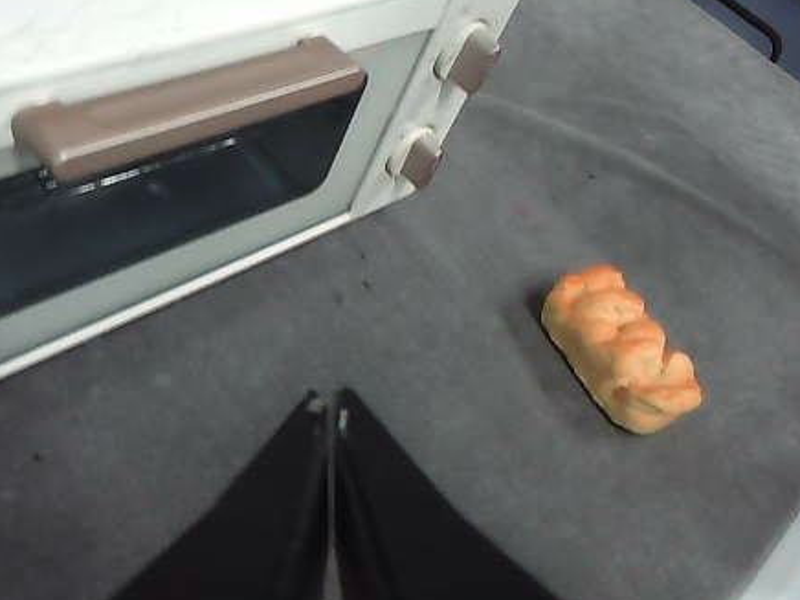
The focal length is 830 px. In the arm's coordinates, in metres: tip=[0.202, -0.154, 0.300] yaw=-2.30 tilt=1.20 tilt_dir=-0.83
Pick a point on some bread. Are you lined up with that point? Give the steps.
Bread: at (622, 345)
Spot straight below the gripper: below the picture
Offset right in the picture ~ 0.232 m
Offset up in the picture ~ 0.239 m
Picture right, in the arm's axes = (cos(yaw), sin(yaw)) = (cos(-2.30), sin(-2.30)) = (-0.666, -0.746)
Picture up, in the arm's axes = (-sin(yaw), cos(yaw)) = (0.746, -0.666)
Move = offset right * picture right + offset up * picture up = 0.232 * (-0.666, -0.746) + 0.239 * (0.746, -0.666) = (0.024, -0.332) m
New position = tip + move = (0.202, -0.154) + (0.024, -0.332) = (0.226, -0.486) m
Length of the move = sqrt(0.024**2 + (-0.332)**2) = 0.333 m
Lined up (within 0.02 m)? 0.333 >= 0.02, so no
